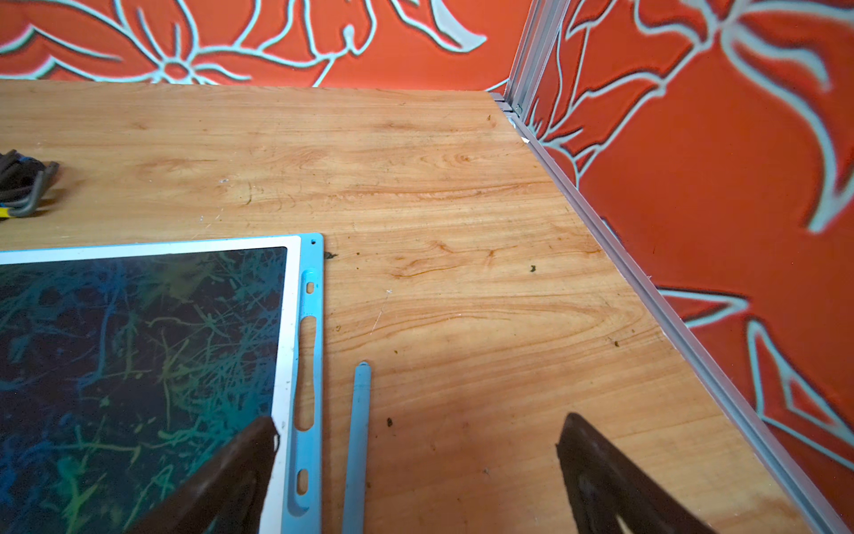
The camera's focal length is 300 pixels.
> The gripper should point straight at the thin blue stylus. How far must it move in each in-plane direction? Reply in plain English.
1.2 inches to the left and 2.2 inches down.
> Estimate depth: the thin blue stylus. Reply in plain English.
The thin blue stylus sits about 5.7 inches away.
